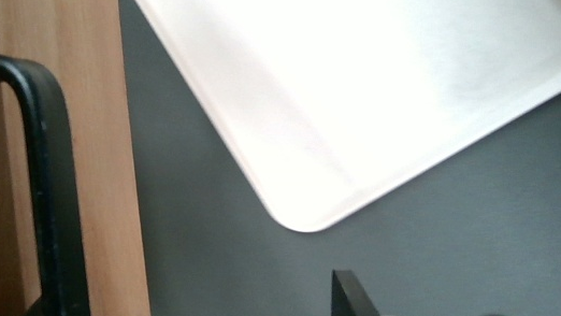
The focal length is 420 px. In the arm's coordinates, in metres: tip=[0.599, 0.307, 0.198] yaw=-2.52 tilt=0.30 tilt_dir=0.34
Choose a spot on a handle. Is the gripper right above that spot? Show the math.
Handle: at (55, 231)
Where the gripper would land: (293, 183)
Offset right in the picture: about -0.025 m
Offset up in the picture: about 0.030 m, after correcting for the viewing angle (in raw pixels, the point is below the landing spot)
Picture right, in the arm's axes = (cos(yaw), sin(yaw)) = (cos(-2.52), sin(-2.52)) = (-0.813, -0.582)
Picture up, in the arm's axes = (-sin(yaw), cos(yaw)) = (0.582, -0.813)
Move = offset right * picture right + offset up * picture up = -0.025 * (-0.813, -0.582) + 0.030 * (0.582, -0.813) = (0.038, -0.010) m
New position = tip + move = (0.599, 0.307) + (0.038, -0.010) = (0.637, 0.297) m
Distance to move = sqrt(0.038^2 + (-0.010)^2) = 0.039 m
Lined up (within 0.02 m)? 0.039 >= 0.02, so no
